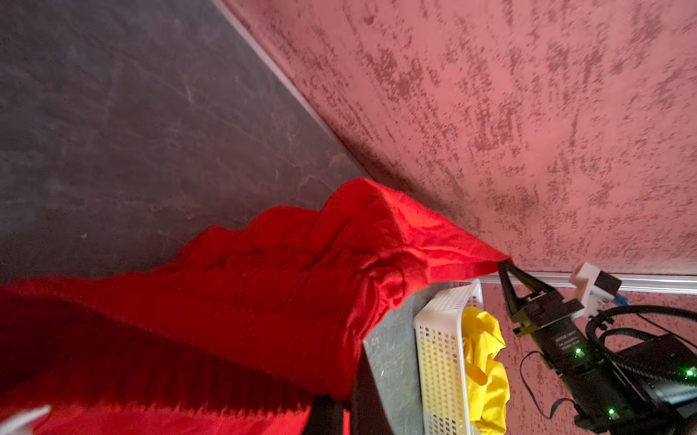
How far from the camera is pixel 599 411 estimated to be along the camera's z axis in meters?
0.29

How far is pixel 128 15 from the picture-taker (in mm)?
176

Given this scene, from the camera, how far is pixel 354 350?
0.279 feet

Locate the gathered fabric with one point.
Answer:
(264, 301)

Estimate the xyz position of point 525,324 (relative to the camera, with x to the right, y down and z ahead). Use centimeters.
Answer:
(25.7, 14.6, 35.0)

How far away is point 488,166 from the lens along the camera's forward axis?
14.93 inches

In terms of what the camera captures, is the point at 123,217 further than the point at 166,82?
No

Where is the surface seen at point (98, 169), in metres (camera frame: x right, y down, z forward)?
(-0.160, -0.028, 0.157)

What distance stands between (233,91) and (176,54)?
0.163 ft

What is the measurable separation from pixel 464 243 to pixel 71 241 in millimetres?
418

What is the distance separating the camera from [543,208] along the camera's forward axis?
0.44 m

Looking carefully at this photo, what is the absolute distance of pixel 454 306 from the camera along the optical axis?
0.50 meters

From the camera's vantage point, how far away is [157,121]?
7.28 inches

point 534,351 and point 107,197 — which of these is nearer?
point 107,197

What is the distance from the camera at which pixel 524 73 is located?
0.25 meters

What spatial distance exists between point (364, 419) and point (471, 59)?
0.990 feet

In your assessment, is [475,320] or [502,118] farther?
[475,320]
